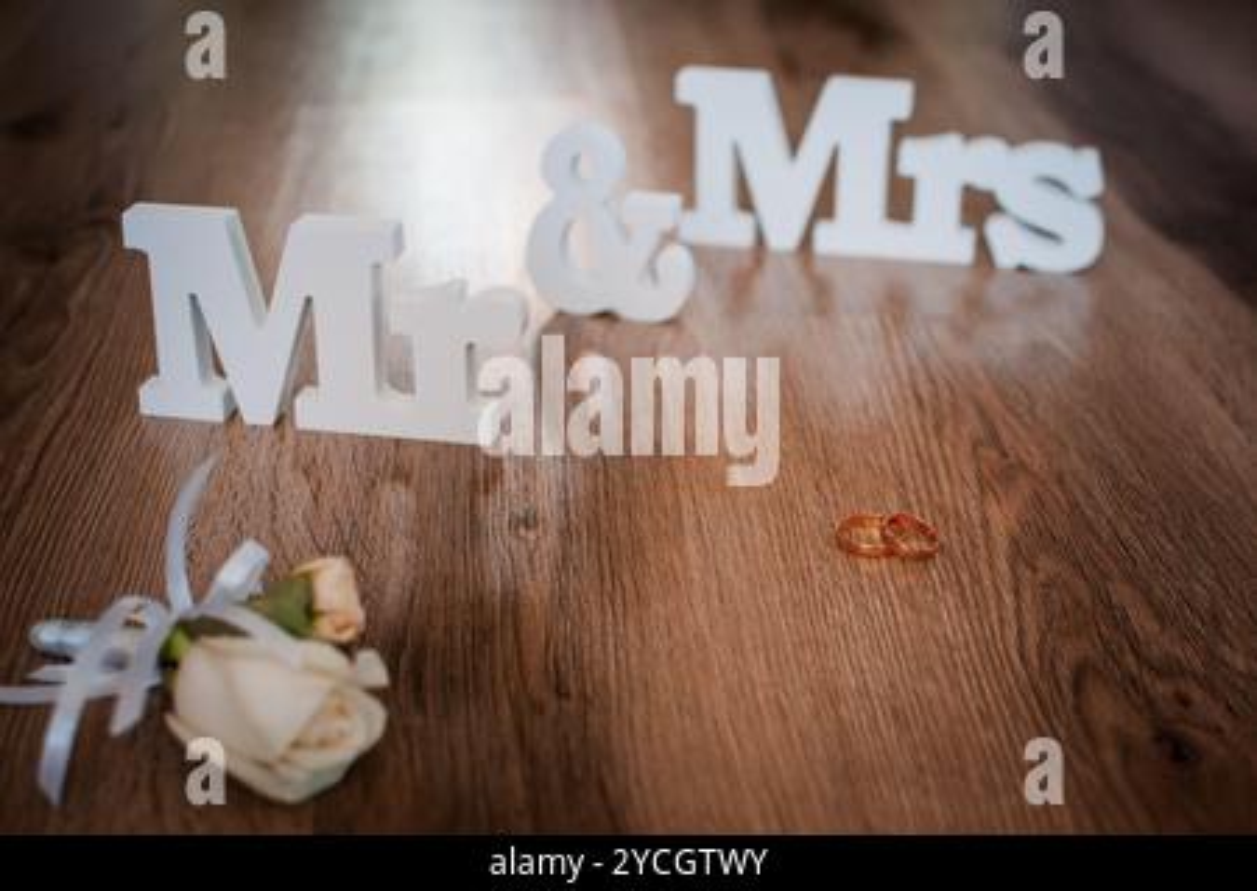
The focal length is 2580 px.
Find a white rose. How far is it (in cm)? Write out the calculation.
Position in the image: (280, 710)
Opposite edges: (174, 691), (381, 730)
Apparent span = sqrt((381 - 174)^2 + (730 - 691)^2) = 211 px
Real span: about 6.8 cm
Distance = focal length * real span / apparent span = 2580 * 6.8 / 211 = 83.1 cm
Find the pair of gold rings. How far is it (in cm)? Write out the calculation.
Position in the image: (886, 534)
Opposite edges: (836, 532), (937, 540)
Apparent span = sqrt((937 - 836)^2 + (540 - 532)^2) = 101 px
Real span: about 3.9 cm
Distance = focal length * real span / apparent span = 2580 * 3.9 / 101 = 99.6 cm
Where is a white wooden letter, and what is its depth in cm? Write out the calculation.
Position in the image: (252, 328)
Opposite edges: (152, 291), (381, 339)
Apparent span = sqrt((381 - 152)^2 + (339 - 291)^2) = 234 px
Real span: about 9.5 cm
Distance = focal length * real span / apparent span = 2580 * 9.5 / 234 = 104.7 cm
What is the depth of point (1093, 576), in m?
0.977
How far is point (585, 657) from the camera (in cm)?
92.1
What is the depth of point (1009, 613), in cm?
95.2
